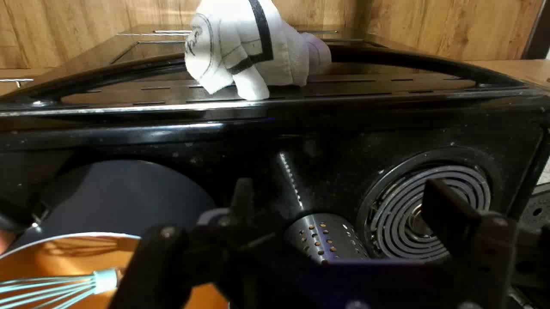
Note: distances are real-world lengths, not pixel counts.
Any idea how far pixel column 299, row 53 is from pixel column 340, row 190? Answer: 19 centimeters
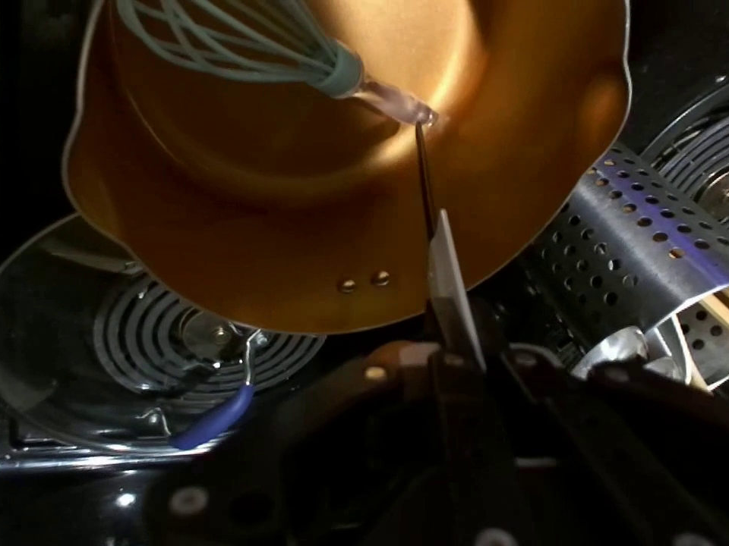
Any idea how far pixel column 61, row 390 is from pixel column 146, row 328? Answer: 10 centimeters
